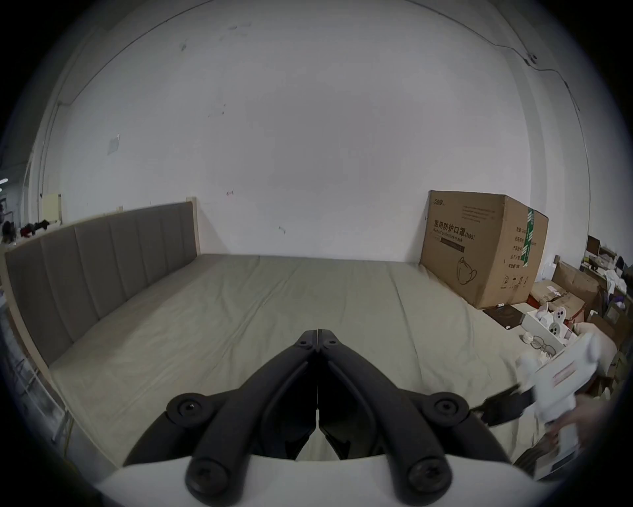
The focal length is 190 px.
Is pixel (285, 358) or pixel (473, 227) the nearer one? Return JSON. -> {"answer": "pixel (285, 358)"}
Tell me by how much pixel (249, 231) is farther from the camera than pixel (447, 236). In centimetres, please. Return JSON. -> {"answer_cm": 23.7}
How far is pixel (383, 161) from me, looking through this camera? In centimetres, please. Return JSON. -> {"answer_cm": 99.8}
